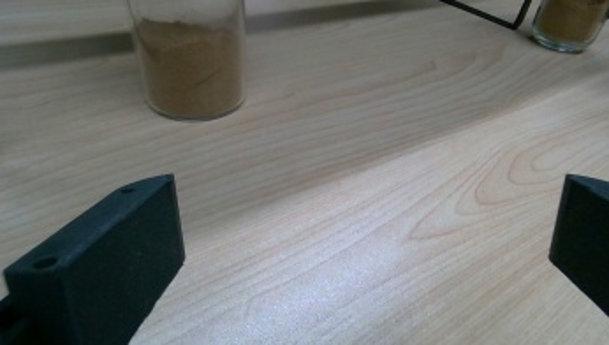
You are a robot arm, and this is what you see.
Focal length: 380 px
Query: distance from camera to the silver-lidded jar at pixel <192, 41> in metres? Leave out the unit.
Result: 0.185
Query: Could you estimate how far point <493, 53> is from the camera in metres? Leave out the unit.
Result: 0.329
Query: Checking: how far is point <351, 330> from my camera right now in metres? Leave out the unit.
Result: 0.122
